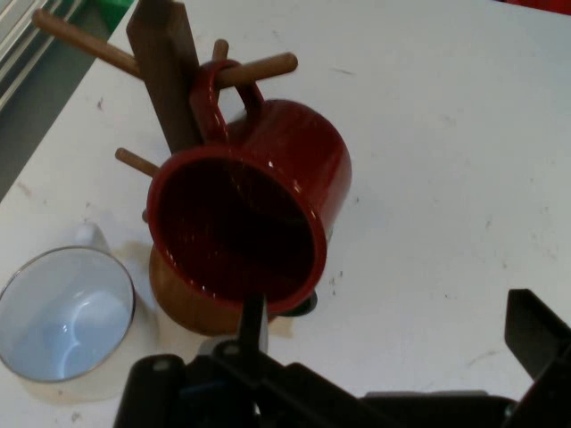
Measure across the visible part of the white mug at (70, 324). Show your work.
Actual size ≈ 13.2 cm
Opposite edges: (28, 262), (117, 393)
Size in pixels = √((117 − 28)² + (393 − 262)²) = 158 px
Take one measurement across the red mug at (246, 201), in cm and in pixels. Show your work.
Actual size ≈ 12.0 cm
Opposite edges: (208, 295), (288, 101)
Size in pixels = √((288 − 208)² + (295 − 101)²) = 210 px
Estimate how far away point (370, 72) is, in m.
0.648
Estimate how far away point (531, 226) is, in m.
0.538
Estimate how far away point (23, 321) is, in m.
0.448
